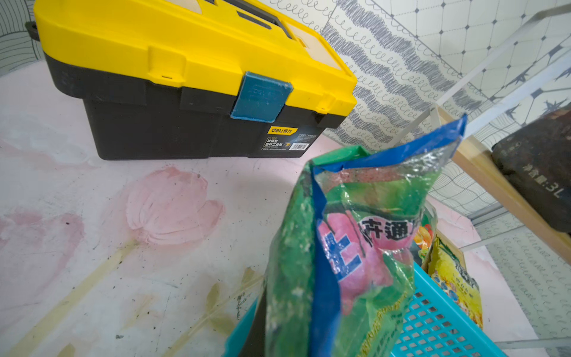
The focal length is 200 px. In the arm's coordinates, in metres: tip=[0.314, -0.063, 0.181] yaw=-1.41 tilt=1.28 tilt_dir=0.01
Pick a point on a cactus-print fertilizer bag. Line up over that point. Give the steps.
Cactus-print fertilizer bag: at (320, 288)
Going straight down, the gripper lands at: (209, 338)
Error right in the image ≈ -0.001 m
Error up in the image ≈ -0.009 m (as if seen from straight overhead; perspective puts the point's pixel above the landing spot)
Image right, in the arm's axes = (cos(yaw), sin(yaw)) = (cos(-1.41), sin(-1.41)) = (0.160, -0.987)
Image up, in the arm's axes = (-sin(yaw), cos(yaw)) = (0.987, 0.160)
Move = error right × image right + error up × image up = -0.001 × (0.160, -0.987) + (-0.009) × (0.987, 0.160) = (-0.009, 0.000) m
Goal = tip + move = (0.314, -0.063) + (-0.009, 0.000) = (0.305, -0.063) m
Distance to move = √((-0.009)² + 0.000²) = 0.009 m
Lined up before moving (within 0.02 m)? 0.009 < 0.02, so yes
